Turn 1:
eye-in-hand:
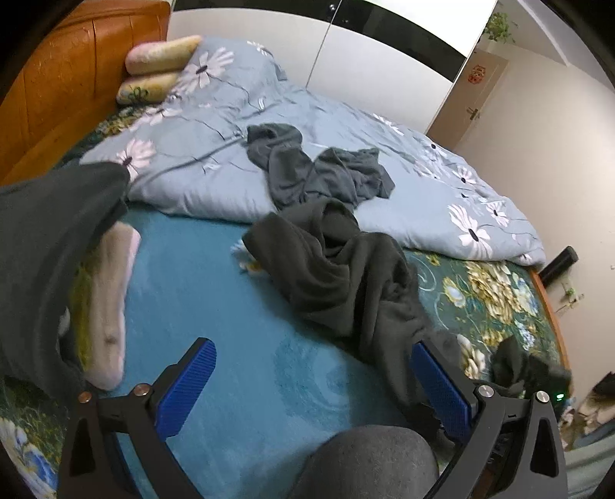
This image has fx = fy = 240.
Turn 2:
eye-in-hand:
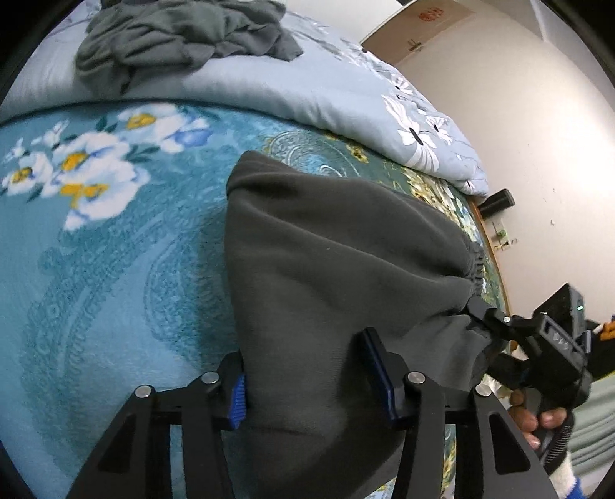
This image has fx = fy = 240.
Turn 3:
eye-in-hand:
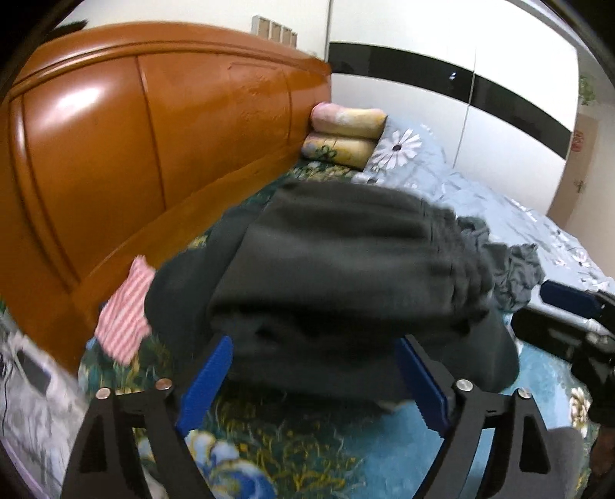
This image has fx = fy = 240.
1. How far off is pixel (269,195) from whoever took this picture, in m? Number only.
0.739
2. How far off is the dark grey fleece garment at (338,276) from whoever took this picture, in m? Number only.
0.159
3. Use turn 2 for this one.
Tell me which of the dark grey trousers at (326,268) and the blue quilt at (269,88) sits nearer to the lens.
dark grey trousers
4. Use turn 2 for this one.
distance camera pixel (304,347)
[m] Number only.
0.101
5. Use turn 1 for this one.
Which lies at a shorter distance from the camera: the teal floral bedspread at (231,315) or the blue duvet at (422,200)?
teal floral bedspread
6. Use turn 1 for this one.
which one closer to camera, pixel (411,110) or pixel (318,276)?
pixel (318,276)
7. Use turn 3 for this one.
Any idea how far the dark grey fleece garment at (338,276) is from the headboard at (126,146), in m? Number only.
0.443
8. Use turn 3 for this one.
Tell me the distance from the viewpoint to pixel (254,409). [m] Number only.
0.290
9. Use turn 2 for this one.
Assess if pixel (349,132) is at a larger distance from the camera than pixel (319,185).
Yes.
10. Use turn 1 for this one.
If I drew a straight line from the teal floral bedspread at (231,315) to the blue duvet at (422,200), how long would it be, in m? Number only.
0.583
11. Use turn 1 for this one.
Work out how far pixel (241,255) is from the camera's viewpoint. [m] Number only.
0.387
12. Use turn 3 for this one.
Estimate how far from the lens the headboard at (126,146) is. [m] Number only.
0.288
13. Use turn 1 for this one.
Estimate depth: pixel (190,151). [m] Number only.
0.411
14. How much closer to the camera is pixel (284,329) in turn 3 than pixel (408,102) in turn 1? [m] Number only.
1.127
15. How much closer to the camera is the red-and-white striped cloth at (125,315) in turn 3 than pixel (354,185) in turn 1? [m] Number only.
0.135
